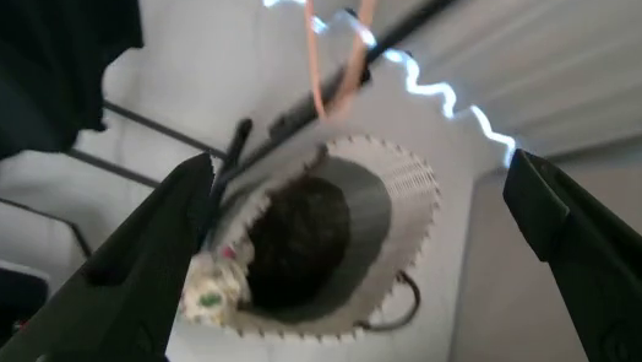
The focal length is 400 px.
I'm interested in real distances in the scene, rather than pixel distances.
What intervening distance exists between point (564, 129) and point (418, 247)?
0.90 meters

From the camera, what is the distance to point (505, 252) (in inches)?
52.50

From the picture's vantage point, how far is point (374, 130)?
135.8 centimetres

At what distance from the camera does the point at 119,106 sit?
1.01 meters

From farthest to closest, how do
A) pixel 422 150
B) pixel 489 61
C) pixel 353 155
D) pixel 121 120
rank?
pixel 422 150 → pixel 489 61 → pixel 121 120 → pixel 353 155

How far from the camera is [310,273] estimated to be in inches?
43.47

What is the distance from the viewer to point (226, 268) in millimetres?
595

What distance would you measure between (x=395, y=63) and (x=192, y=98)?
72.5 cm

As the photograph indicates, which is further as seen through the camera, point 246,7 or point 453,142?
point 453,142

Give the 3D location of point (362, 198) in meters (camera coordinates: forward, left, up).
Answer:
(1.041, -0.108, -0.044)

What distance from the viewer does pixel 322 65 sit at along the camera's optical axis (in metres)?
1.31

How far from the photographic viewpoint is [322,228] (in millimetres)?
1163

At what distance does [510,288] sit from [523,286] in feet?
0.15

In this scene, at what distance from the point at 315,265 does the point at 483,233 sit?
681 millimetres

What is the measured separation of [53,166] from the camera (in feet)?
3.06

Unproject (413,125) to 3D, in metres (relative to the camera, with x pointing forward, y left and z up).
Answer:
(1.425, -0.334, 0.200)

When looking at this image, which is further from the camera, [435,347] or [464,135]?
[464,135]

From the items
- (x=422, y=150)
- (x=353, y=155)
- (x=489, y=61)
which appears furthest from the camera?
(x=422, y=150)

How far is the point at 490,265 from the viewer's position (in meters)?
1.36

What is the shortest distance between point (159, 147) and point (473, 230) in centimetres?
110.3

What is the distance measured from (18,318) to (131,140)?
1.533 feet

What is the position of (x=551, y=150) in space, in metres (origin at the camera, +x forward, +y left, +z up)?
(1.467, -0.870, 0.116)

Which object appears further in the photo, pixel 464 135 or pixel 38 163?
pixel 464 135
